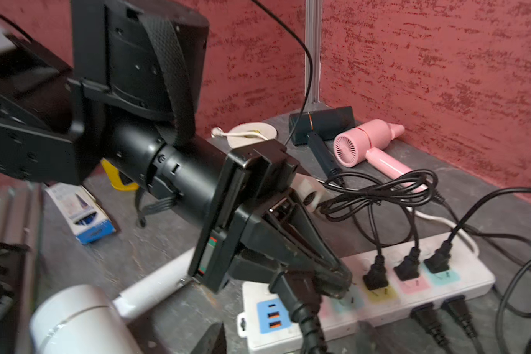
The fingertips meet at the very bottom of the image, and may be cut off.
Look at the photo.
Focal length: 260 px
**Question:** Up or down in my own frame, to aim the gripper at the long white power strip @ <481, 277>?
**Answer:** down

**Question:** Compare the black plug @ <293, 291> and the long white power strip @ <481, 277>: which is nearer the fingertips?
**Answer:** the black plug

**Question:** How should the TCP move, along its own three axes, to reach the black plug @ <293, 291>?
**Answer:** 0.1 cm to the right, 2.2 cm down and 4.3 cm forward

